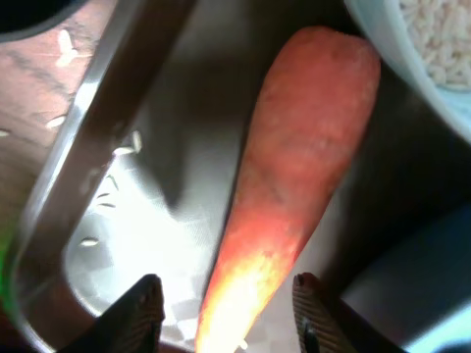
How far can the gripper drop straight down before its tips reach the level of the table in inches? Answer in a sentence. To bring its tips level with the table, the hand must descend 1.1 inches.
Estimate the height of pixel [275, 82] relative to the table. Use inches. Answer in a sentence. Relative to the table, the height of pixel [275, 82] is 0.6 inches.
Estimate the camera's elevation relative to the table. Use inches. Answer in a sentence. The camera is 3.9 inches above the table.
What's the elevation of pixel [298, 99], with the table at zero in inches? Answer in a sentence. Pixel [298, 99] is 0.9 inches above the table.
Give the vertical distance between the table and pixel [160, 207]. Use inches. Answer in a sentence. Pixel [160, 207] is 0.0 inches above the table.
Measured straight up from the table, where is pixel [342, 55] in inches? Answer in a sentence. Pixel [342, 55] is 0.8 inches above the table.
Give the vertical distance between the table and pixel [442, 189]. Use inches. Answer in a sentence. Pixel [442, 189] is 0.0 inches above the table.
